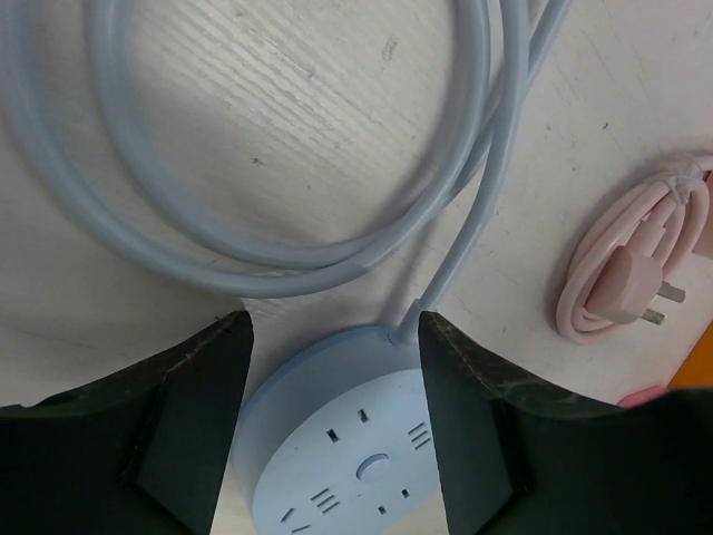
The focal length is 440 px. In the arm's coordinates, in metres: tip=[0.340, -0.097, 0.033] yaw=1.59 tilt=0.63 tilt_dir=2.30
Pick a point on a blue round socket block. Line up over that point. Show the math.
Blue round socket block: pixel (335, 454)
Where the gripper would land: (316, 302)
Gap right in the picture ≈ -0.007 m (measured parallel to the ground, though from here the point appears right of the landing spot)
Gap up in the picture ≈ -0.050 m
Picture right, in the arm's axes = (cos(yaw), sin(yaw)) = (cos(1.59), sin(1.59)) = (-0.019, 1.000)
Picture up, in the arm's axes = (-sin(yaw), cos(yaw)) = (-1.000, -0.019)
Move = gap right × picture right + gap up × picture up = -0.007 × (-0.019, 1.000) + (-0.050) × (-1.000, -0.019) = (0.050, -0.006) m
New position = tip + move = (0.340, -0.097) + (0.050, -0.006) = (0.390, -0.103) m
Length of the move = √(0.050² + (-0.006)²) = 0.050 m
Lined up to begin with (within 0.02 m)? 0.050 ≥ 0.02, so no
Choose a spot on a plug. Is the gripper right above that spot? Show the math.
Plug: pixel (630, 281)
Where the gripper would land: (316, 302)
Gap right in the picture ≈ 0.139 m
Gap up in the picture ≈ -0.013 m (measured parallel to the ground, though from here the point appears above the landing spot)
Picture right, in the arm's axes = (cos(yaw), sin(yaw)) = (cos(1.59), sin(1.59)) = (-0.019, 1.000)
Picture up, in the arm's axes = (-sin(yaw), cos(yaw)) = (-1.000, -0.019)
Move = gap right × picture right + gap up × picture up = 0.139 × (-0.019, 1.000) + (-0.013) × (-1.000, -0.019) = (0.010, 0.139) m
New position = tip + move = (0.340, -0.097) + (0.010, 0.139) = (0.350, 0.042) m
Length of the move = √(0.010² + 0.139²) = 0.139 m
Lined up (within 0.02 m)? 0.139 ≥ 0.02, so no
